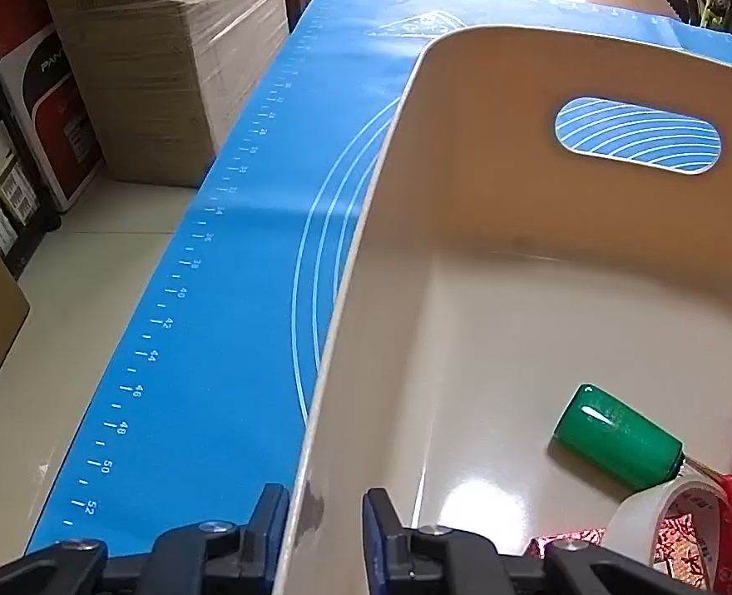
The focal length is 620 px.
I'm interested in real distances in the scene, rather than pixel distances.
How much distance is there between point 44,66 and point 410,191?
0.930 m

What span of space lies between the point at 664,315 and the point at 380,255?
0.179 meters

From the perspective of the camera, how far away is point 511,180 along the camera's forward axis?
28.5 cm

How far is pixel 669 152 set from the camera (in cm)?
37.3

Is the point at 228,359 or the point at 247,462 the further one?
the point at 228,359

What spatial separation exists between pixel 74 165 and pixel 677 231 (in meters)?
1.041

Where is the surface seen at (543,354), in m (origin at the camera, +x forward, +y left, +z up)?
(0.271, -0.080, -0.024)

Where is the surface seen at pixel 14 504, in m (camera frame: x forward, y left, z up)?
(0.679, 0.455, -0.262)

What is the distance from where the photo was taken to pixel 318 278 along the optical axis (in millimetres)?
303

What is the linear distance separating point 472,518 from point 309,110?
0.287 meters

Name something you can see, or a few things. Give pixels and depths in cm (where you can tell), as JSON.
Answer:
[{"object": "tape roll", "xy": [674, 525], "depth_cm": 18.1}, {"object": "beige bin", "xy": [378, 275]}, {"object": "blue mat", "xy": [204, 275], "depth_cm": 30.7}, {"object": "green bottle", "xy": [620, 438], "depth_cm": 21.9}]

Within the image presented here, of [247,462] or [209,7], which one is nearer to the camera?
[247,462]

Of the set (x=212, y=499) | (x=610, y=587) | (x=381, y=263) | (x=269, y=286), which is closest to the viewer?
(x=610, y=587)

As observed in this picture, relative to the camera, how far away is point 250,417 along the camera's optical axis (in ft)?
0.833

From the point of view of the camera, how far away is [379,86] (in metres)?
0.419

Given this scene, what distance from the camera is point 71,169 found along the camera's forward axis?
1031 mm

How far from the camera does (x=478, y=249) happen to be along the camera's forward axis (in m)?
0.303

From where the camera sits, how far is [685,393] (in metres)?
0.254
